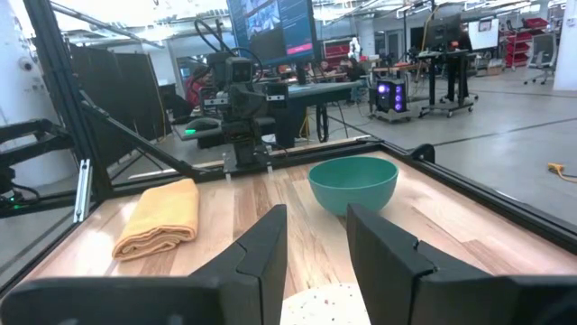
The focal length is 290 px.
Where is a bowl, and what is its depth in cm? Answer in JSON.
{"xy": [352, 180], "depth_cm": 55.9}
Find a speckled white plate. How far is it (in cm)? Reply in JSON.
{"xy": [329, 303], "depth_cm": 31.8}
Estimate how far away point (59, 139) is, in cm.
82.9
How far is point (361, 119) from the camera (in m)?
5.133
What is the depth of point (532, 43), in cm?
492.9
